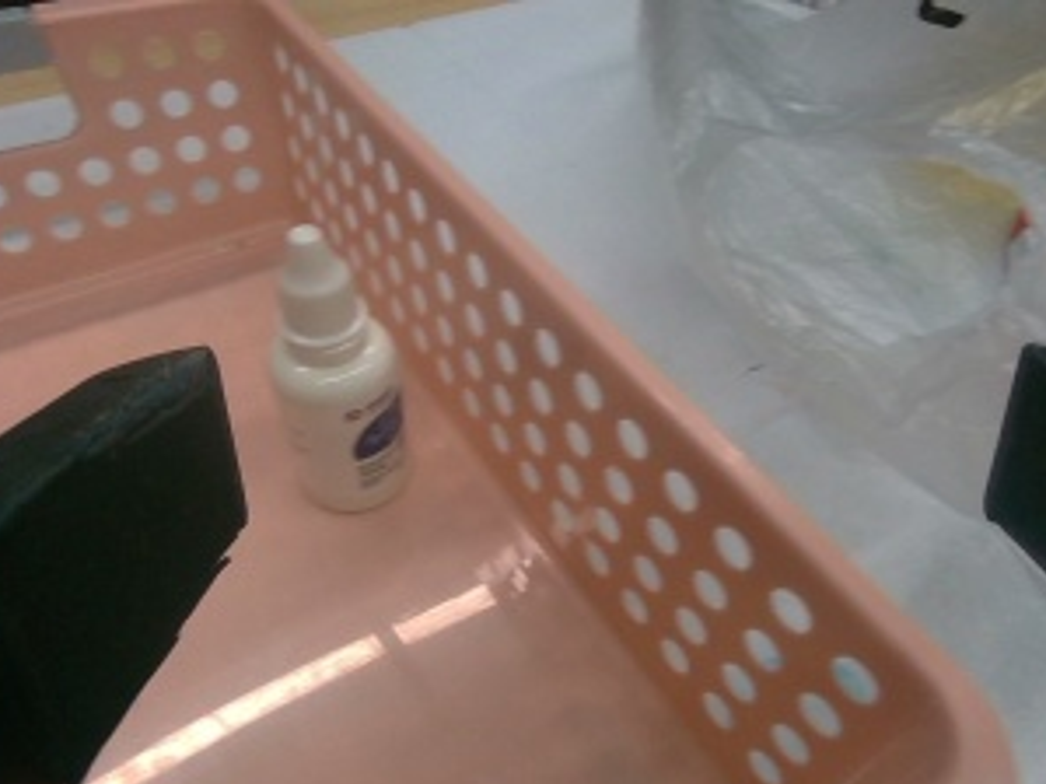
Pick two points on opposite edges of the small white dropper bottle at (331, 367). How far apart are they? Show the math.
True span ~ 2.9 cm
Endpoints: (273, 383), (391, 351)
Apparent span = sqrt((391 - 273)**2 + (383 - 351)**2) = 122 px
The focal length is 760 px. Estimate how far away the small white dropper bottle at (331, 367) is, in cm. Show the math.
Distance = focal length * true span / apparent span = 760 * 2.9 / 122 = 18.1 cm
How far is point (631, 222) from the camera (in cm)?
30.5
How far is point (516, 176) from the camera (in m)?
0.322
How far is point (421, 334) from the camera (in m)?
0.231
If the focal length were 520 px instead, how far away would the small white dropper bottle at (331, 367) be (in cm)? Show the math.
Distance = focal length * true span / apparent span = 520 * 2.9 / 122 = 12.4 cm
